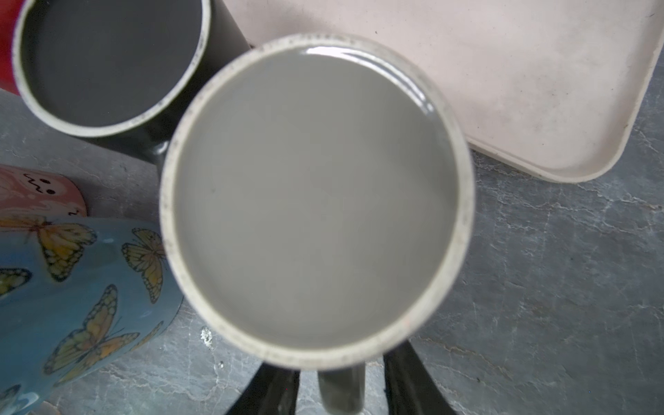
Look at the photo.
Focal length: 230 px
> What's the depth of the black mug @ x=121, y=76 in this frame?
3.4 in.
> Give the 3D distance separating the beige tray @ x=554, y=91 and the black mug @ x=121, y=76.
9.4 in.
